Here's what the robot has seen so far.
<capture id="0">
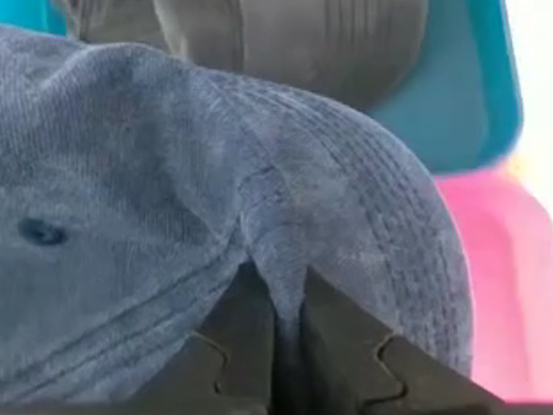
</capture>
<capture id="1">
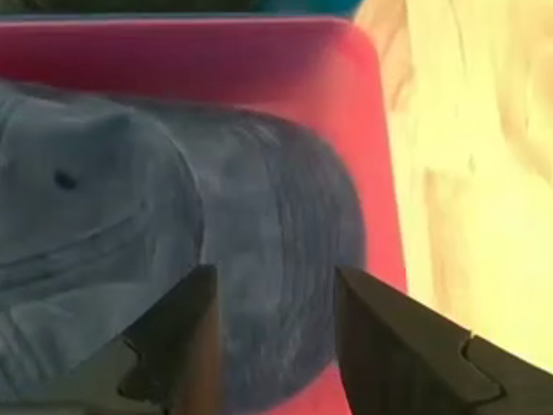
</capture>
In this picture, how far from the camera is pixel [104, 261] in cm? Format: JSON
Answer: {"value_cm": 20.8}
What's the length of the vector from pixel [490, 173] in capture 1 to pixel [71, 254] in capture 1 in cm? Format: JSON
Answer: {"value_cm": 22.8}
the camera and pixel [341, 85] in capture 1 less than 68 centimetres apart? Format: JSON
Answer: {"value": true}
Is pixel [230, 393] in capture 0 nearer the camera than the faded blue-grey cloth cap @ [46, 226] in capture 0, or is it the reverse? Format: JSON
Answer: {"value": "pixel [230, 393] in capture 0"}
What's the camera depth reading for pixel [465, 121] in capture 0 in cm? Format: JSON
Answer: {"value_cm": 22.5}
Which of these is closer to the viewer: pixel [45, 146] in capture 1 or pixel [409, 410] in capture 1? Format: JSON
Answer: {"value": "pixel [409, 410] in capture 1"}
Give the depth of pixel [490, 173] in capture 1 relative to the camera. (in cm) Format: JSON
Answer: {"value_cm": 32.5}
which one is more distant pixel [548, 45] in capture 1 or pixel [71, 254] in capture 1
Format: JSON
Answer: {"value": "pixel [548, 45] in capture 1"}
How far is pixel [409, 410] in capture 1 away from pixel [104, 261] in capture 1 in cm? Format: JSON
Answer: {"value_cm": 15.6}
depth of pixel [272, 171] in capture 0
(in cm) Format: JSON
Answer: {"value_cm": 10.3}
